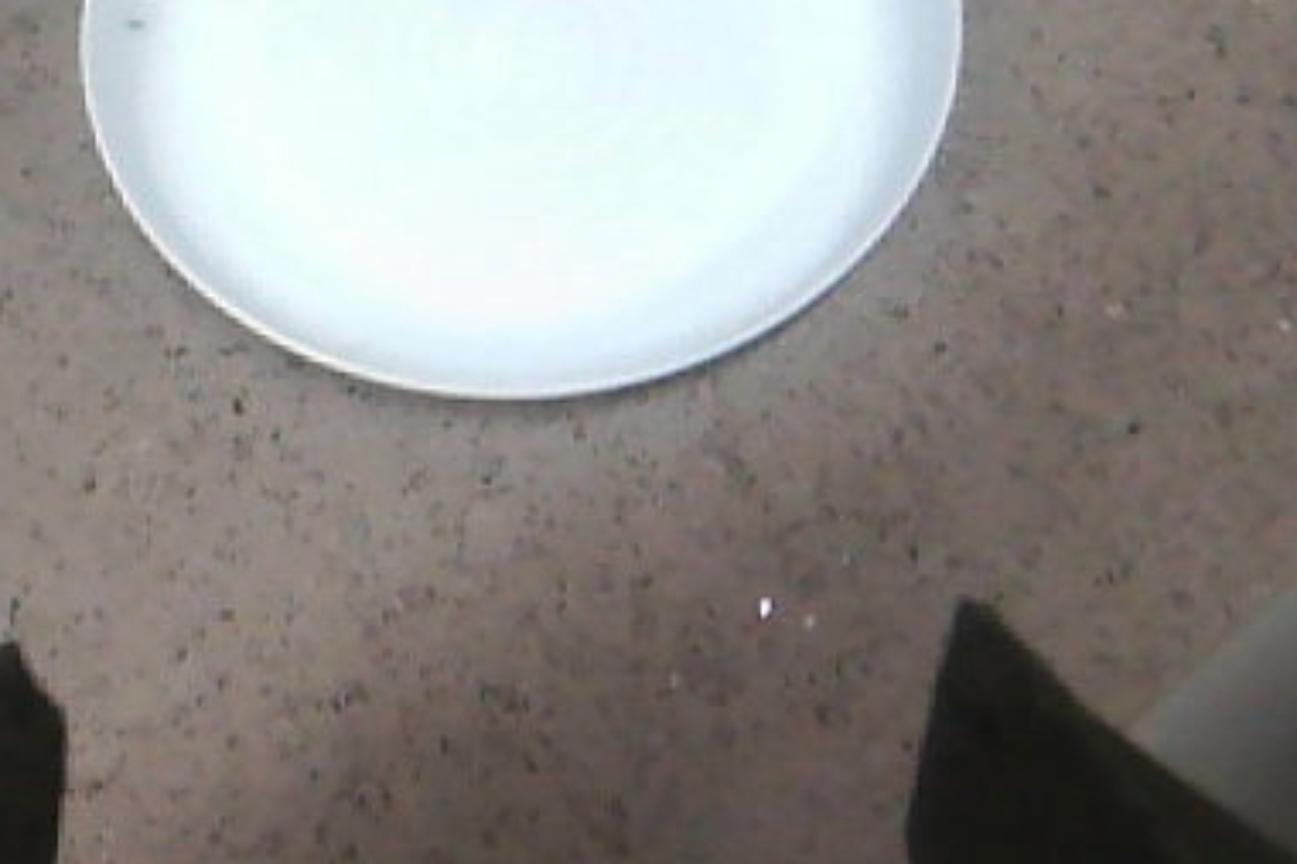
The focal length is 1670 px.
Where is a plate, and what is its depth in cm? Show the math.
Location: (527, 8)
Edge pixels: (83, 37), (957, 37)
Span in the image = 957 - 83 = 874 px
Actual span ≈ 18.1 cm
Distance from the camera = focal length × actual span / span in the image = 1670 × 18.1 / 874 = 34.6 cm
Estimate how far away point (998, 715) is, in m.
0.103
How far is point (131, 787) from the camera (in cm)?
30.8
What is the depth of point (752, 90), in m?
0.359
